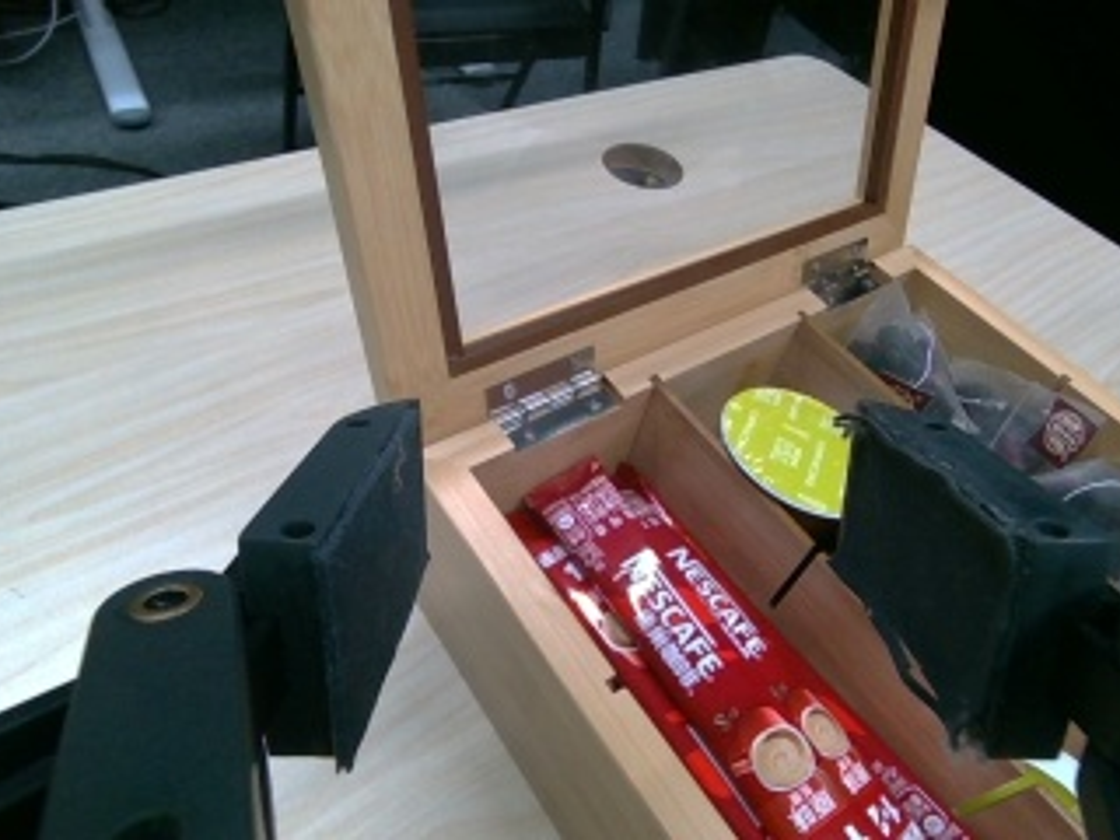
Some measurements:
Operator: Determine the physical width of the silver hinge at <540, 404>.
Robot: Approximately 19 mm.
